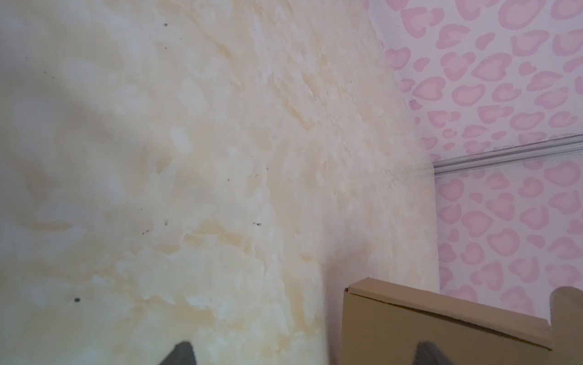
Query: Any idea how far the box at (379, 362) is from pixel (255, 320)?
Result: 11.3 cm
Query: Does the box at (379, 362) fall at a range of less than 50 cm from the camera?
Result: yes
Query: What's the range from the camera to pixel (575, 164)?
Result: 75.8 cm
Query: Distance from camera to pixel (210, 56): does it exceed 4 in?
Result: yes
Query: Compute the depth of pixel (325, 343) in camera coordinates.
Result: 30.1 cm
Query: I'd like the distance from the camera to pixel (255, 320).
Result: 22.8 cm
